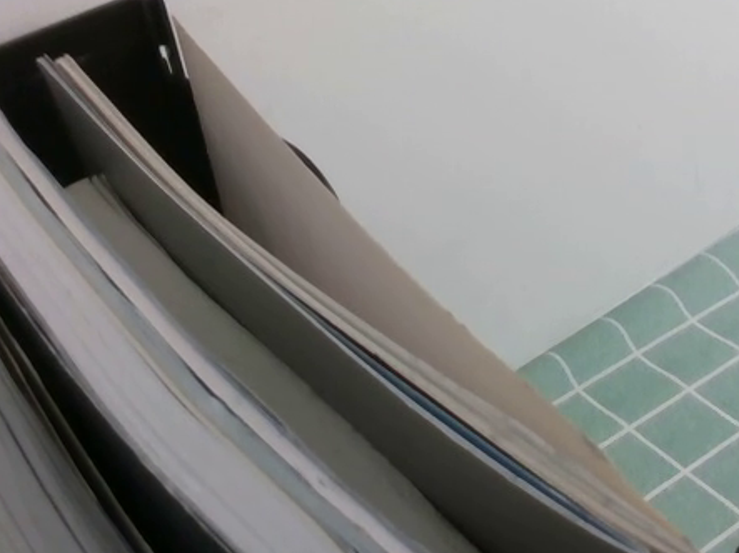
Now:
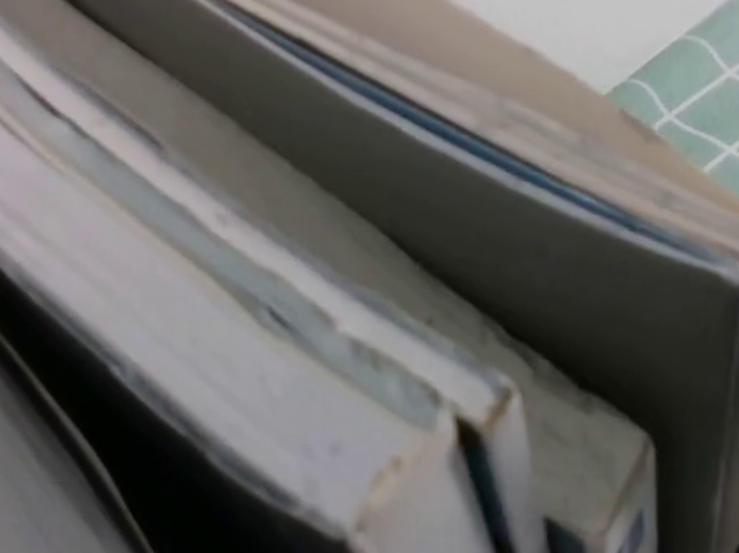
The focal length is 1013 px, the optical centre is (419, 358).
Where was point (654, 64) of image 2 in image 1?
[570, 341]
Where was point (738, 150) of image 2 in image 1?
[635, 429]
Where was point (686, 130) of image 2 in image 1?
[592, 404]
